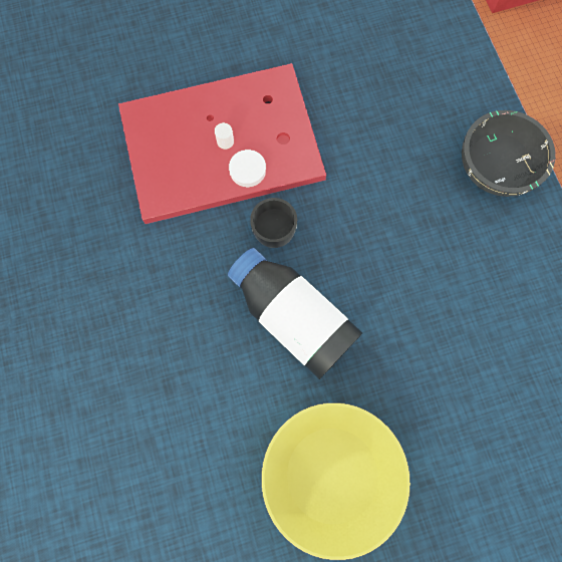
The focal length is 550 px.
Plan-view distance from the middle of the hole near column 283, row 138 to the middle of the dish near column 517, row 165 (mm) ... 187
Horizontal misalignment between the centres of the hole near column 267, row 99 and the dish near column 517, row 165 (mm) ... 208
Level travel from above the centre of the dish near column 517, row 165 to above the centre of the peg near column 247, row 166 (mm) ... 216
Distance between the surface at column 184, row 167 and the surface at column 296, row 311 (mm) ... 167
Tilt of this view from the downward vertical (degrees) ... 15
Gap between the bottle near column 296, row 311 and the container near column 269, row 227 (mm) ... 11
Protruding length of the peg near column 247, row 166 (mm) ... 7
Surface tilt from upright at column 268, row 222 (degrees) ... 90
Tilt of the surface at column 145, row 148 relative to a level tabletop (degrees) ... 0
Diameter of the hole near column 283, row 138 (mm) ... 12
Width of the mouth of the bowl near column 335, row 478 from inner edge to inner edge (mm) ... 98
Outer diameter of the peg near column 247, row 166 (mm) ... 30
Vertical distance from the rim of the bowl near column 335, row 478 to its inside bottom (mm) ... 26
